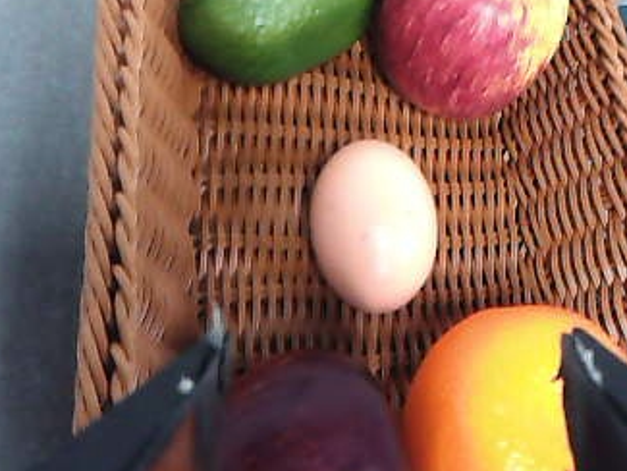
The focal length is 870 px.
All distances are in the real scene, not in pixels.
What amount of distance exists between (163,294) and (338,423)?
7.1 cm

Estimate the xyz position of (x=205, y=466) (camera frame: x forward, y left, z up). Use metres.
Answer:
(0.116, 0.013, -0.029)

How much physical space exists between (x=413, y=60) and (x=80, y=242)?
0.135m

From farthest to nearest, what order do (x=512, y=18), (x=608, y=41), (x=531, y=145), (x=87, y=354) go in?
(x=531, y=145)
(x=608, y=41)
(x=512, y=18)
(x=87, y=354)

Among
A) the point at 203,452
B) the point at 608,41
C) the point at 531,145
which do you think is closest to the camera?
the point at 203,452

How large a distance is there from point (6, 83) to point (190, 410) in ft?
0.837

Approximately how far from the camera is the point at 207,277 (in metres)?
0.308

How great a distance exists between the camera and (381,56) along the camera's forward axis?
34.2cm

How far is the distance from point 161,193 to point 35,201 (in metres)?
0.058

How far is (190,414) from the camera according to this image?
108mm

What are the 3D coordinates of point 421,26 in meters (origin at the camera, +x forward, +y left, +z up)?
(0.311, -0.039, 0.076)

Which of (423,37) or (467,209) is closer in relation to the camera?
(423,37)

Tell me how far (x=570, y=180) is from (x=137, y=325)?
0.176 metres

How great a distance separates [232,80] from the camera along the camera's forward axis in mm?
325

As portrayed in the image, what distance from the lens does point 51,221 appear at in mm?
314

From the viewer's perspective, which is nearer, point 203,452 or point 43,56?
point 203,452

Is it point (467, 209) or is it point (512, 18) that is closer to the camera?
point (512, 18)

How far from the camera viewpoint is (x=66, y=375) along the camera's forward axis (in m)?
0.296

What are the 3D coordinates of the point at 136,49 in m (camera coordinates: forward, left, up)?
(0.275, 0.055, 0.058)

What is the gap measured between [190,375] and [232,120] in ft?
0.747

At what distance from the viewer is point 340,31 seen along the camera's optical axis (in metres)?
0.320

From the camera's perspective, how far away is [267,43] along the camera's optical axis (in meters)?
0.304

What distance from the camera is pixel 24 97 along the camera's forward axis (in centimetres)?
33.0
